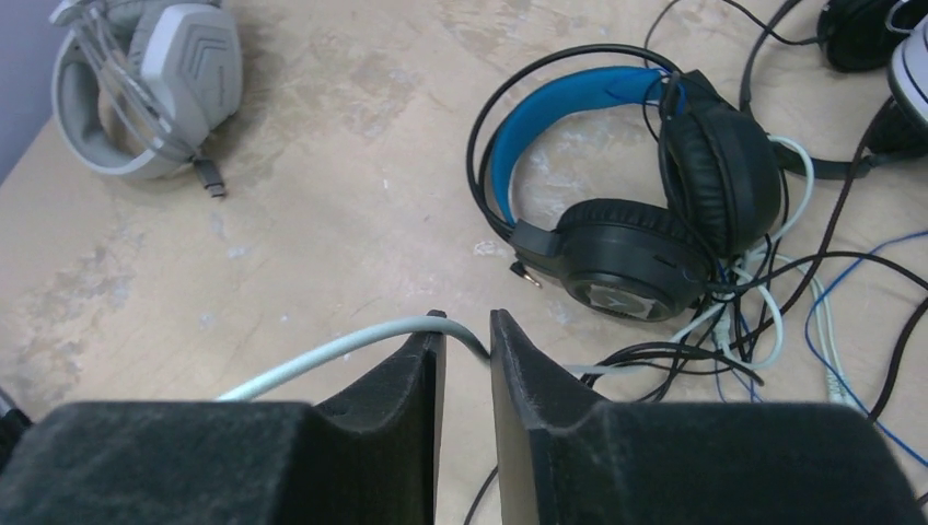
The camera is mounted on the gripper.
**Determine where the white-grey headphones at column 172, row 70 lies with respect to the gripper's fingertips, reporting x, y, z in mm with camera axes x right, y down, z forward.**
(-256, -187, 254)

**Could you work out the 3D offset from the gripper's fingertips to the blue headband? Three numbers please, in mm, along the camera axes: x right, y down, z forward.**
(102, -158, 220)

